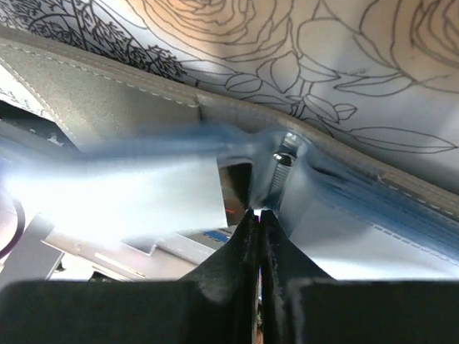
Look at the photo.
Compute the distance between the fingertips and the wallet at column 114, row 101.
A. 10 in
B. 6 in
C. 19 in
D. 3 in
D
